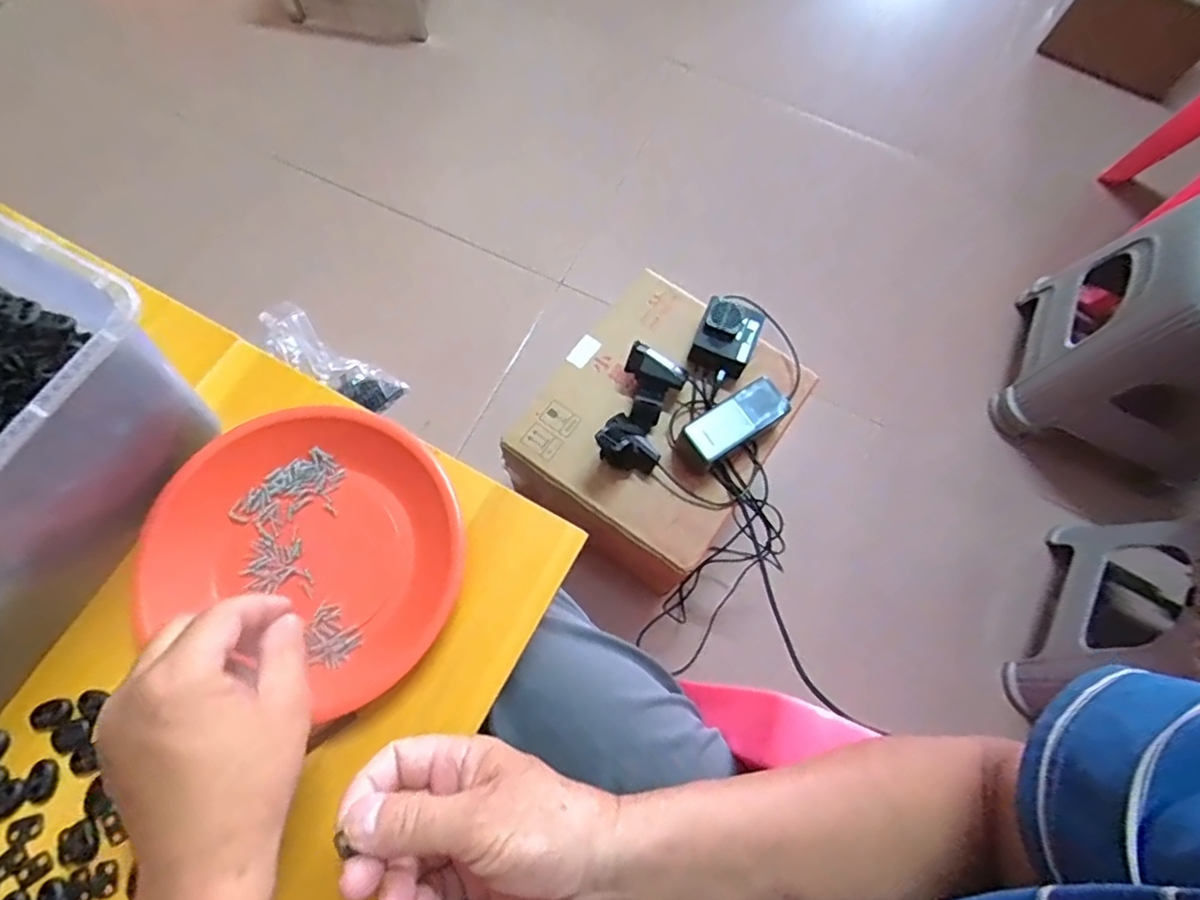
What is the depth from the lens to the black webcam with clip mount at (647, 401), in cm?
71.2
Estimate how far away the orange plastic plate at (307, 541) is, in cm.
38.8
